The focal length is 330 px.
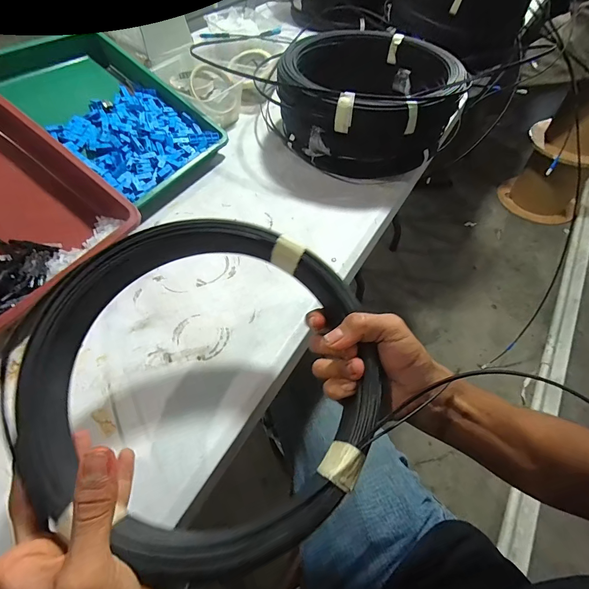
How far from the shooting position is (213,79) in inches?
24.68

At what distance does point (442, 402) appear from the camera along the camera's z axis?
27.7cm

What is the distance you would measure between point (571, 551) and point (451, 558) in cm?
70.8

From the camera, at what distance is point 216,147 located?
22.35 inches

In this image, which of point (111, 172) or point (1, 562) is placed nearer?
point (1, 562)

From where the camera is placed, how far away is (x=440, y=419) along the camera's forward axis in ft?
0.93

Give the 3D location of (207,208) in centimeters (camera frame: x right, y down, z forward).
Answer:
(-13.6, -13.4, 52.2)

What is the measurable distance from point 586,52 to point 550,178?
48.5 centimetres

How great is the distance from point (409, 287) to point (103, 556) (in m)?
1.39

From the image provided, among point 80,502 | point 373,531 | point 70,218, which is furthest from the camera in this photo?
point 70,218

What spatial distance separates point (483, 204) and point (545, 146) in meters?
0.30

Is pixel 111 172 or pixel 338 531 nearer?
pixel 338 531

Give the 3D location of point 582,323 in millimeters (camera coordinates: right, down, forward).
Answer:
(1080, 108, 1253)

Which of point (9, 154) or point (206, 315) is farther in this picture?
point (9, 154)

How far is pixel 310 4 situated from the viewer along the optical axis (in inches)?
34.92

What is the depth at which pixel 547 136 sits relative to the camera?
52.77 inches

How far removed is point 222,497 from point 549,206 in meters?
1.72

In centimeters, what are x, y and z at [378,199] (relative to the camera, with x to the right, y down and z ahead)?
(13.2, -15.0, 52.6)

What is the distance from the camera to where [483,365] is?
3.795ft

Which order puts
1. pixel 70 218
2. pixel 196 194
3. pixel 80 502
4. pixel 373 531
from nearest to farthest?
pixel 80 502 → pixel 373 531 → pixel 70 218 → pixel 196 194

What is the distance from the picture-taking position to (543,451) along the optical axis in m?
0.28

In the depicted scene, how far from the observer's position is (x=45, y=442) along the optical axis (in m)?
0.22

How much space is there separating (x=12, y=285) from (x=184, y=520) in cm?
33.5
